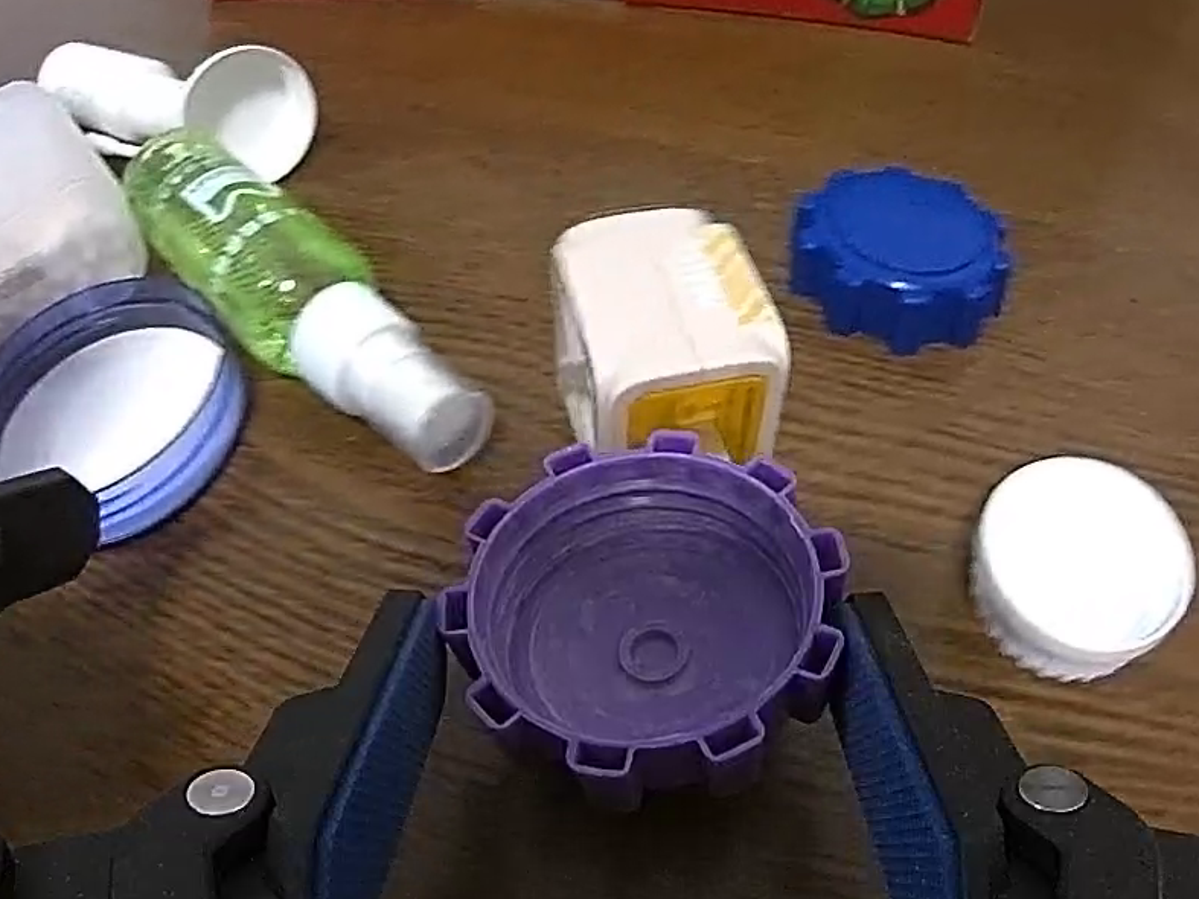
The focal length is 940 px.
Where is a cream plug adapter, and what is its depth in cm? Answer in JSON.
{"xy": [668, 323], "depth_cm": 15.1}
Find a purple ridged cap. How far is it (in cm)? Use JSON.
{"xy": [645, 628], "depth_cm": 12.5}
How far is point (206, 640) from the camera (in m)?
0.152
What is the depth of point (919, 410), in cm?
18.9
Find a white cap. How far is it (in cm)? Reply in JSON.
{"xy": [1082, 567], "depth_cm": 14.3}
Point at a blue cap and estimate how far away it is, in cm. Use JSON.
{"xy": [899, 258], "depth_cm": 19.8}
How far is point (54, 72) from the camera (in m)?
0.267
